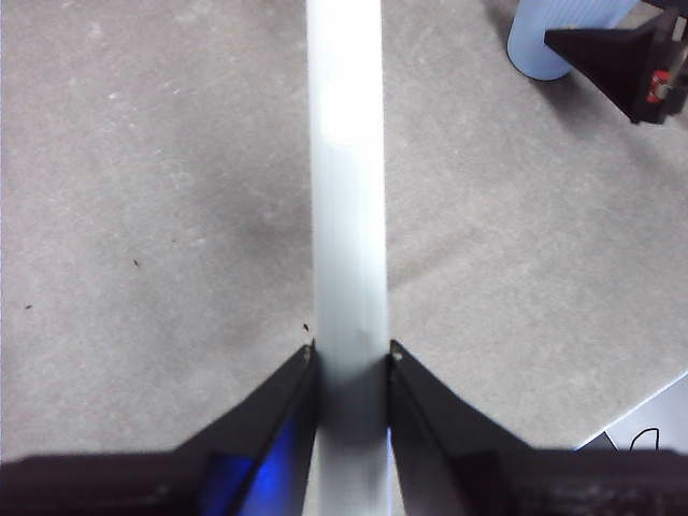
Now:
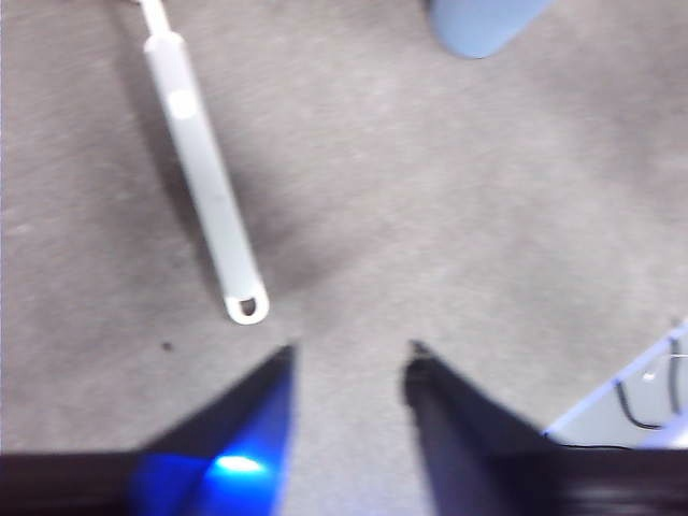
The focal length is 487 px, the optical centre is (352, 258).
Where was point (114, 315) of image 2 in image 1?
[265, 304]
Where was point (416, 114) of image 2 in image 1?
[497, 136]
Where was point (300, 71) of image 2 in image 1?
[398, 110]
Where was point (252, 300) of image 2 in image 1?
hidden
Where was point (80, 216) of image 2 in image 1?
[238, 231]
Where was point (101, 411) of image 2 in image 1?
[259, 376]
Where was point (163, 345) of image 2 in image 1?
[303, 325]
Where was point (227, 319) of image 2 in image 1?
hidden
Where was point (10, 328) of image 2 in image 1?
[193, 314]
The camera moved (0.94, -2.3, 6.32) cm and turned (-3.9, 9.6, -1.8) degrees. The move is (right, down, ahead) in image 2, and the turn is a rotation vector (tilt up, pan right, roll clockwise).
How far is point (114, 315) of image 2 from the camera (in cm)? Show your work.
Same point in image 1: (265, 304)
Lens distortion: small
Corrected for the turn = (265, 304) rotated by (3.9, -9.6, 1.8) degrees = (177, 268)
Disparity in x = 177 - 114 = 63 px
Pixels from centre = 177 - 352 = -175 px
Depth = (focal length × move right - pixels from centre × move ahead) / disparity = (487 × 0.94 - (-175) × 6.32) / 63 = (457.78 - (-1106)) / 63 = 1563.78 / 63 = 24.8 cm
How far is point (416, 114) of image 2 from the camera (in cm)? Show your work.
Same point in image 1: (497, 136)
Lens distortion: small
Corrected for the turn = (497, 136) rotated by (3.9, -9.6, 1.8) degrees = (418, 108)
Disparity in y = 108 - 114 = -6 px, too small to triangulate
Depth by eye ≈ 32.1 cm
